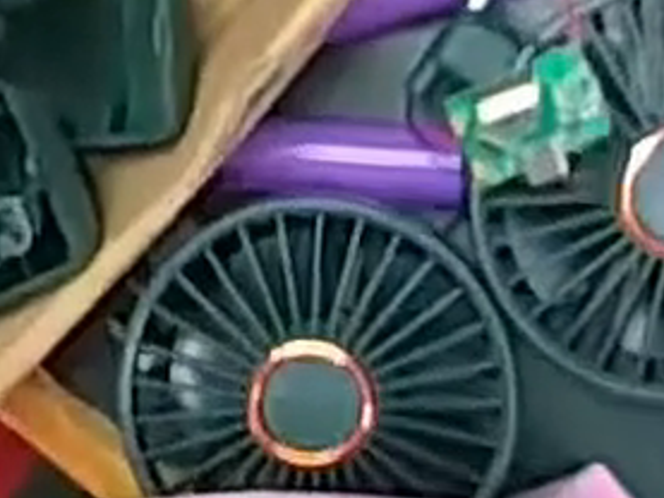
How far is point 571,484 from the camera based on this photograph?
0.399m

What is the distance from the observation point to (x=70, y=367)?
0.441m

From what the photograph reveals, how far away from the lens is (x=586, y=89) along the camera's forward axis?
36.8cm

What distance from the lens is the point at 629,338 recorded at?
40.5 centimetres

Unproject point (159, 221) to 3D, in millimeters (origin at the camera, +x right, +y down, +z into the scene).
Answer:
(-38, -6, 390)

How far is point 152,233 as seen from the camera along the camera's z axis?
391 mm

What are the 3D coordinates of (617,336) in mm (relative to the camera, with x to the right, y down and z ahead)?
(65, 20, 406)

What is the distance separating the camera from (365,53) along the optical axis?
1.358 feet

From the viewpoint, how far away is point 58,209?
1.272ft

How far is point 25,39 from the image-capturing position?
1.395 feet

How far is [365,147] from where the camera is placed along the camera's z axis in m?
0.415
